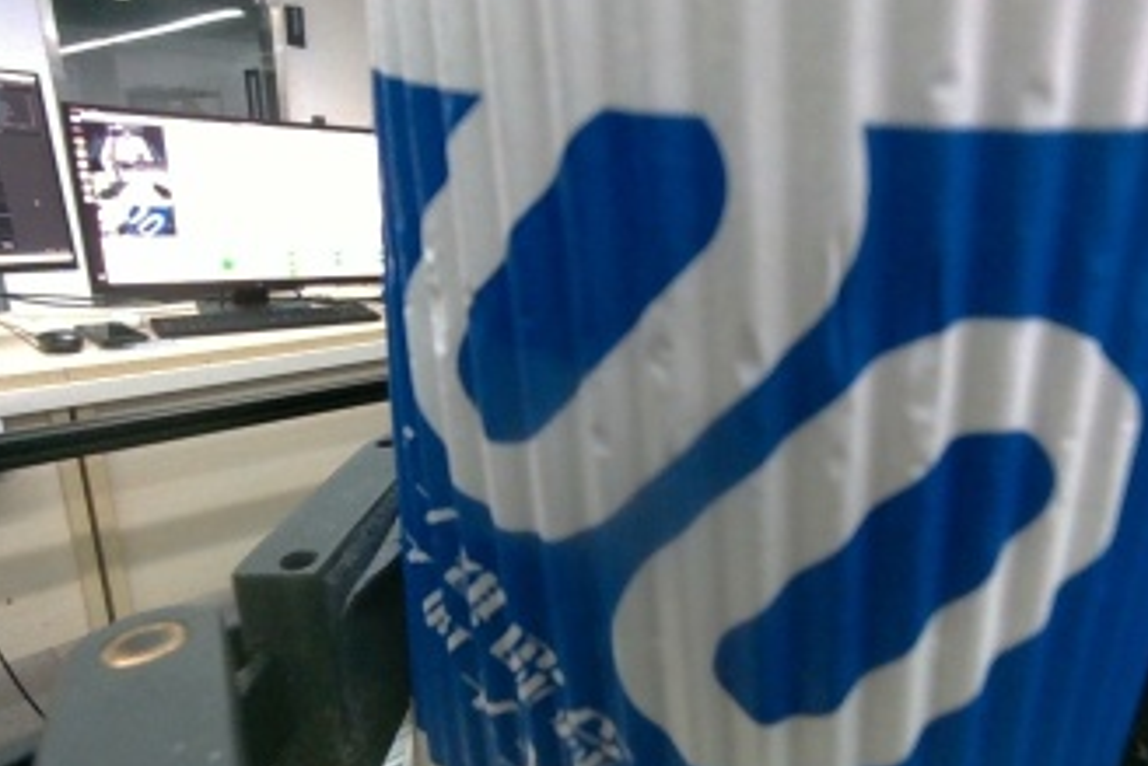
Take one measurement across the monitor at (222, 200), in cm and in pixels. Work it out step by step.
True span ~ 38.0 cm
Endpoints: (213, 303), (229, 122)
Span in the image = sqrt((229 - 213)**2 + (303 - 122)**2) = 182 px
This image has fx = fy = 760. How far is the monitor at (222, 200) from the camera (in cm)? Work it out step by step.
Distance = focal length * true span / span in the image = 760 * 38.0 / 182 = 158.7 cm
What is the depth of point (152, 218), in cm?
151.3
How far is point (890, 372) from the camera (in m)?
0.04
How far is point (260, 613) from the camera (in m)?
0.07
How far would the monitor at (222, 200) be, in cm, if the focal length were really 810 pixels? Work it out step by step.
Distance = focal length * true span / span in the image = 810 * 38.0 / 182 = 169.1 cm
